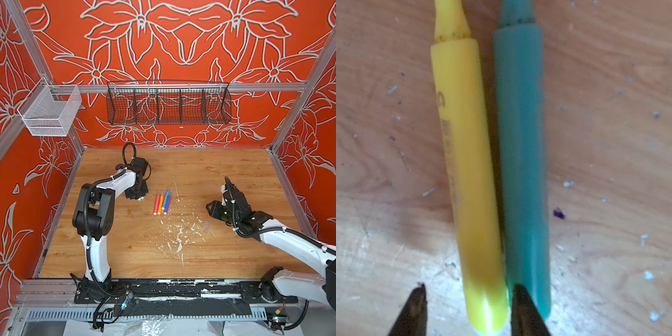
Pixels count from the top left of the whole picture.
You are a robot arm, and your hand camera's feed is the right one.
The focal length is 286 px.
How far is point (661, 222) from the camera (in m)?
0.107
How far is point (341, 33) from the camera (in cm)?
9.6
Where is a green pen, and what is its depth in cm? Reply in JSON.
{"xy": [521, 159], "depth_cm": 9.0}
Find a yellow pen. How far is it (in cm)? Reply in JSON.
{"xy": [464, 167], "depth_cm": 9.0}
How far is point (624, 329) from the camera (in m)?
0.116
